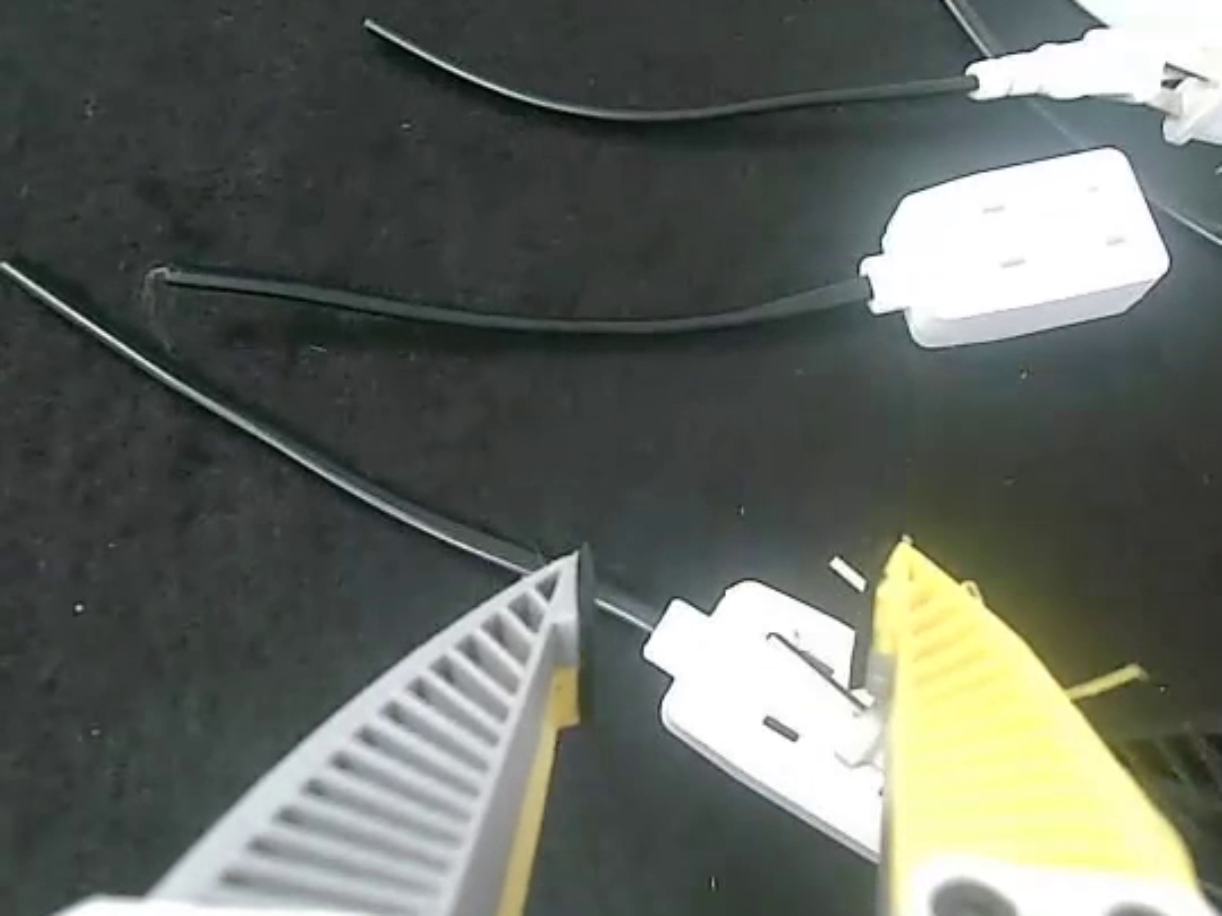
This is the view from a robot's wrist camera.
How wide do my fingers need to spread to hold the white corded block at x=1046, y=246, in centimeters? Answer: Something like 3.2 centimeters.
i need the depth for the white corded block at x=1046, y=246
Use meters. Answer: The camera is 0.198 meters from the white corded block at x=1046, y=246.
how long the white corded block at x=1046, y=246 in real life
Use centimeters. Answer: Around 5.5 centimeters, longest side.
